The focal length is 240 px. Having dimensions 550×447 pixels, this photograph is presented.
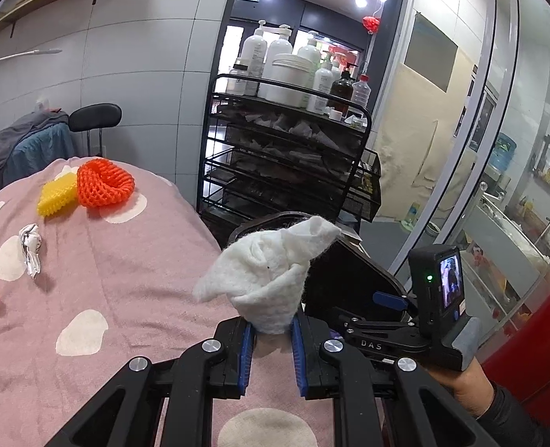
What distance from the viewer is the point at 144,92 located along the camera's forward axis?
98.5 centimetres

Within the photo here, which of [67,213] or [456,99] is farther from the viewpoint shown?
[456,99]

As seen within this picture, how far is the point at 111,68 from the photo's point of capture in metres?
0.834

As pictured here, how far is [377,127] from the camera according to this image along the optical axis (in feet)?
4.612

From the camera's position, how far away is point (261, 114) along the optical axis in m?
0.647

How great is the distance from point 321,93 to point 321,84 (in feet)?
0.343

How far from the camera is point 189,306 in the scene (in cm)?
18.5

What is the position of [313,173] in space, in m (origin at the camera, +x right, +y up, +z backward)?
(0.107, 0.140, -0.656)

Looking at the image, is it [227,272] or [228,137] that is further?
[228,137]

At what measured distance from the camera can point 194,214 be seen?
1.151 feet

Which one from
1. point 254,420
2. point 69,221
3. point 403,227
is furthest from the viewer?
point 403,227

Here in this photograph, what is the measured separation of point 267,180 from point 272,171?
1.47 inches

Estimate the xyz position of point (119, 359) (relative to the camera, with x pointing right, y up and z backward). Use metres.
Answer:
(-0.117, -0.099, -0.131)

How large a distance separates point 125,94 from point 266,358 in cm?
135.5

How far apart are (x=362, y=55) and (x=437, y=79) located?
3400 mm

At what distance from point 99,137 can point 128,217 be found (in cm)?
111.7

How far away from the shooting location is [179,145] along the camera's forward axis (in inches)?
47.83

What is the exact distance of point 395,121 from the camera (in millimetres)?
1419

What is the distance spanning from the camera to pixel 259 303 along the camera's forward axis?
0.086 meters

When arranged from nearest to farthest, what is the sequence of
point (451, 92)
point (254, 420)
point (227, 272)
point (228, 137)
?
point (227, 272) < point (254, 420) < point (228, 137) < point (451, 92)

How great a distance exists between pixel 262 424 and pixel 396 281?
339 mm

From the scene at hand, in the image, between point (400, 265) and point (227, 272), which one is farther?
point (400, 265)

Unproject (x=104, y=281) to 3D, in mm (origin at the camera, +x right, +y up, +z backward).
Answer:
(-178, -57, -200)
